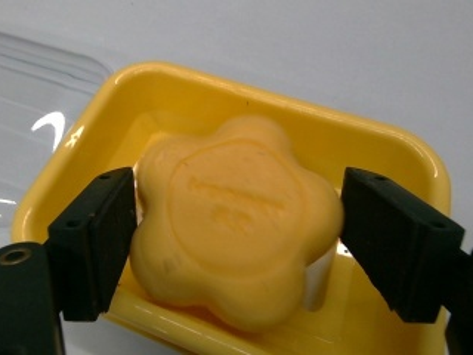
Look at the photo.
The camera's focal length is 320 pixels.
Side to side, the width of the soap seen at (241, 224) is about 5.7 cm.
